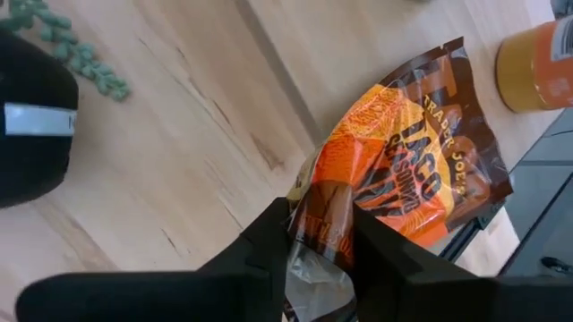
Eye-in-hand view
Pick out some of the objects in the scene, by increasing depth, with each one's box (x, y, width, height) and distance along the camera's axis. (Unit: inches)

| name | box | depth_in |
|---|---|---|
| black container | [0, 30, 79, 178] | 5.3 |
| orange jar | [496, 16, 77, 97] | 5.8 |
| green succulent plant | [0, 0, 131, 101] | 7.8 |

